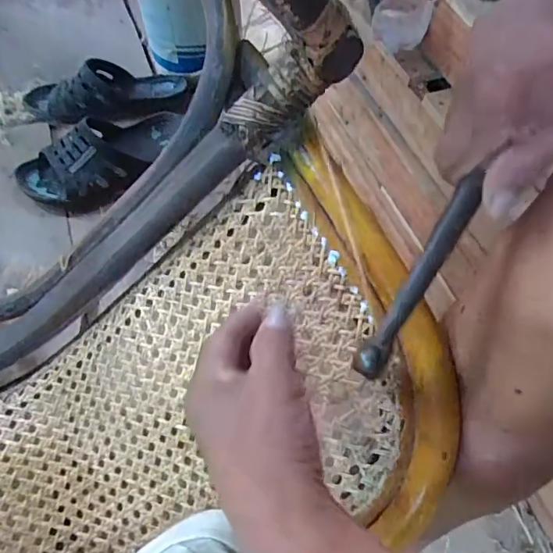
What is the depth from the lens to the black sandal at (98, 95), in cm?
73.9
